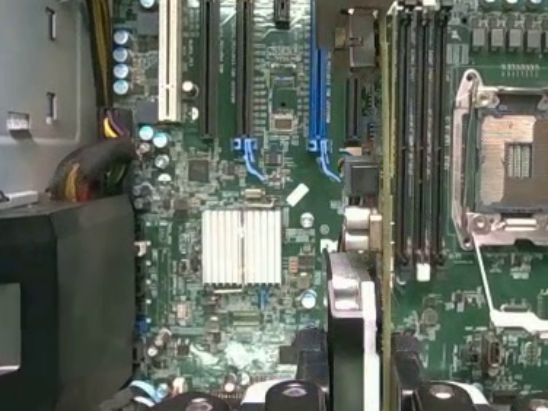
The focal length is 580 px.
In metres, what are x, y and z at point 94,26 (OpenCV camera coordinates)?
(-0.095, -0.095, 0.309)

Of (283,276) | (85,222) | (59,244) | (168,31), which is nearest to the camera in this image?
(59,244)

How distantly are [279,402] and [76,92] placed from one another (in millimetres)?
237

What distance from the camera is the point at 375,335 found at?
0.137 m

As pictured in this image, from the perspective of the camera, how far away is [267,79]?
1.056ft

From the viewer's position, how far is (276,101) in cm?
32.3

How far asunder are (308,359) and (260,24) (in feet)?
0.750

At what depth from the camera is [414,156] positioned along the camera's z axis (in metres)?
0.319

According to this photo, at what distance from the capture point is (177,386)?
34.0cm

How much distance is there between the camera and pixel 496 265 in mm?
325

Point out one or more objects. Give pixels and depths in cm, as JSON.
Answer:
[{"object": "gpu", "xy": [354, 303], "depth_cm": 13.9}, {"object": "CPU socket", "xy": [518, 158], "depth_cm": 31.7}]

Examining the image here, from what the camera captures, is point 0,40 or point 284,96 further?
point 284,96

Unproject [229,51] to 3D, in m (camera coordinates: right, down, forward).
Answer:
(-0.025, -0.086, 0.321)

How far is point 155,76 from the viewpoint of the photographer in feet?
1.067

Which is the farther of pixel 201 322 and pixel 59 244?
pixel 201 322

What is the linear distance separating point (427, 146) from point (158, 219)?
158 mm

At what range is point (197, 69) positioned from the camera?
1.060 ft

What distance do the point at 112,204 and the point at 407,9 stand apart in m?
0.185
